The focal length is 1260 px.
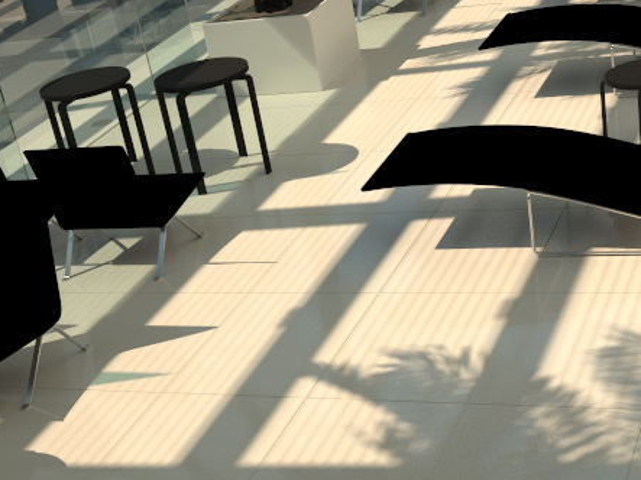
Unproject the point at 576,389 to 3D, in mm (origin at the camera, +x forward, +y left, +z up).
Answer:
(5781, -1181, -690)

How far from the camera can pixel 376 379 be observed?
6205mm

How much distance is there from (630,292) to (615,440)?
140 cm

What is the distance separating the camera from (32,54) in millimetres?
10088

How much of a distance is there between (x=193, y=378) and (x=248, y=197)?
101 inches

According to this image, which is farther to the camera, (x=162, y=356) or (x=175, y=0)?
(x=175, y=0)

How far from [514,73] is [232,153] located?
2.41 metres

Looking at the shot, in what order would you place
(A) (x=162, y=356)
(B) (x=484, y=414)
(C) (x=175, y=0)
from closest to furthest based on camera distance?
1. (B) (x=484, y=414)
2. (A) (x=162, y=356)
3. (C) (x=175, y=0)

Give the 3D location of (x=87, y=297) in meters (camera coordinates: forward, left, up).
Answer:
(7.81, 1.44, -0.36)

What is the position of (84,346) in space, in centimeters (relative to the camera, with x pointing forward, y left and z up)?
(715, 134, -61)

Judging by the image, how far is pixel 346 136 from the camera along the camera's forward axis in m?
9.74

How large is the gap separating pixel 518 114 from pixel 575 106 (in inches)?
16.1

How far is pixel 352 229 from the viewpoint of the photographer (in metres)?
8.04

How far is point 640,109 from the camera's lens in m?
7.99

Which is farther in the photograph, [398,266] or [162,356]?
[398,266]

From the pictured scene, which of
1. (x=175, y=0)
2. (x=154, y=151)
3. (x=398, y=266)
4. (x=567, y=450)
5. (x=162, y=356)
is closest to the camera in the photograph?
(x=567, y=450)

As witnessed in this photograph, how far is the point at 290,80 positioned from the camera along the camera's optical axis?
1103 cm

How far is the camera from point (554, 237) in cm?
737

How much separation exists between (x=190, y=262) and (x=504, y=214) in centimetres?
198

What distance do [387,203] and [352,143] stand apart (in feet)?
4.34

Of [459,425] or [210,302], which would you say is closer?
[459,425]

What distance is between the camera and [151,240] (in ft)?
27.9

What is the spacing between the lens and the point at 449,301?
6858mm
